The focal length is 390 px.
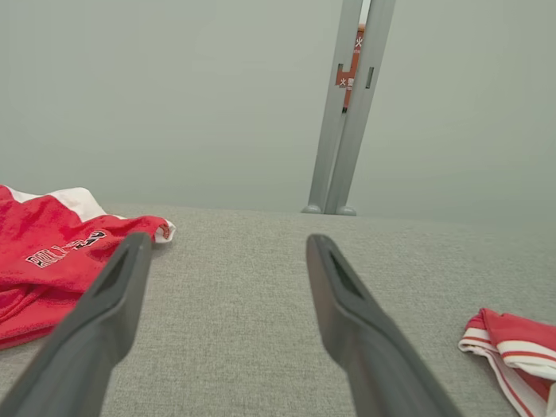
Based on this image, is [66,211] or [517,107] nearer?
[66,211]

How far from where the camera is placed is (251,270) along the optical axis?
33.4 cm

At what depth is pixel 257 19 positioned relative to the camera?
629 millimetres

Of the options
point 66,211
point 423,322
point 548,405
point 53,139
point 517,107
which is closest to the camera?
point 548,405

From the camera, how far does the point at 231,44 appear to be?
639mm

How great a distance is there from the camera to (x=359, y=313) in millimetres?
81

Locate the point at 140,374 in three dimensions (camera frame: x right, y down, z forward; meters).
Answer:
(-0.083, 0.102, 0.223)

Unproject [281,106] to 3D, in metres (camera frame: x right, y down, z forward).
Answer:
(0.005, -0.179, 0.697)

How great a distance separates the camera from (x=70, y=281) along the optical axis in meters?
0.249

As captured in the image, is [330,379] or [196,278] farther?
[196,278]

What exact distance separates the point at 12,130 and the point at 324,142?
57.2 cm

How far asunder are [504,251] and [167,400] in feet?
1.226

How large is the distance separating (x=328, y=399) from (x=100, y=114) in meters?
0.614

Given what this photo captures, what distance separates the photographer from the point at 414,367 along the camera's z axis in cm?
7.1

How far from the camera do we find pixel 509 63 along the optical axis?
0.710 metres

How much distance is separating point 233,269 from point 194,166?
0.431m

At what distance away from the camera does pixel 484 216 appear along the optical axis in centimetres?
84.4

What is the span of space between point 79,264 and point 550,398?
30.9cm

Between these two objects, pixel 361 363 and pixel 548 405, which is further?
pixel 548 405

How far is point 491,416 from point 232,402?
0.151m

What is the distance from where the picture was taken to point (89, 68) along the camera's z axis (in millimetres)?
621

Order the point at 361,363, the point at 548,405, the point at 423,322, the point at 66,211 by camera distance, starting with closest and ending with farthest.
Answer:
the point at 361,363, the point at 548,405, the point at 423,322, the point at 66,211

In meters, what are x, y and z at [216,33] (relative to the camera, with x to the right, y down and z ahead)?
(-0.099, -0.283, 0.628)
